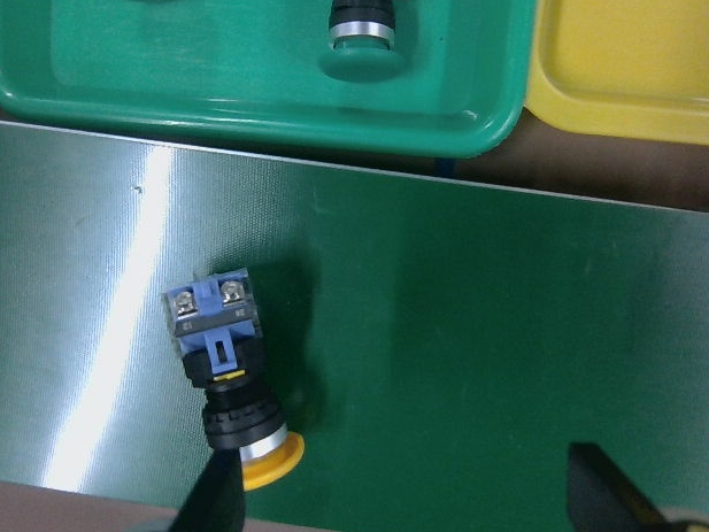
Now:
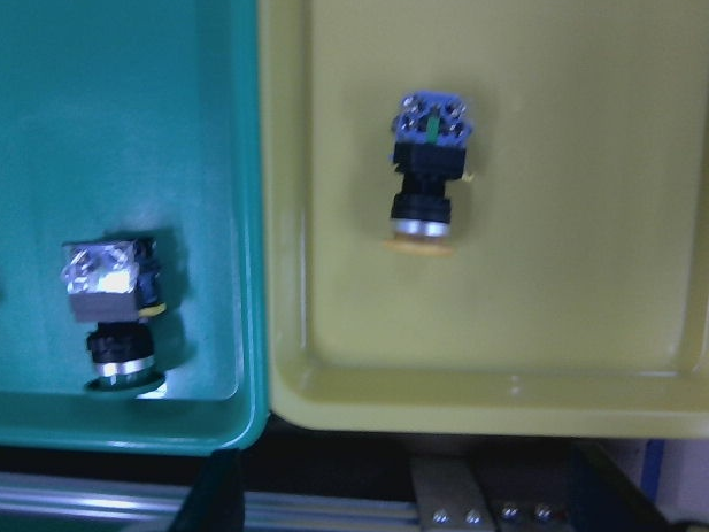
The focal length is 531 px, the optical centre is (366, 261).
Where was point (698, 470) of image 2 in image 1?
out of view
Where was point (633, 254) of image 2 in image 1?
out of view
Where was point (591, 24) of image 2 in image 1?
out of view
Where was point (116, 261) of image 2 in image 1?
out of view
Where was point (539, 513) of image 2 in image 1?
out of view
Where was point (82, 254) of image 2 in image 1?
out of view
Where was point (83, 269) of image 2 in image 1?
out of view
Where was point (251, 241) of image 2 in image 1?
out of view
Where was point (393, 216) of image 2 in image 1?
out of view
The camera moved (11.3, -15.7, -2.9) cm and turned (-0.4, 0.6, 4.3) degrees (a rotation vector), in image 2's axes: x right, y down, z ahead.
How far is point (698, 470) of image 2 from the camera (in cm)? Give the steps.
Match in image 1: out of view, so can't triangulate
Depth ≈ 29.7 cm
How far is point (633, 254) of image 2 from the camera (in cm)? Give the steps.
Match in image 1: out of view, so can't triangulate
Depth ≈ 27.5 cm
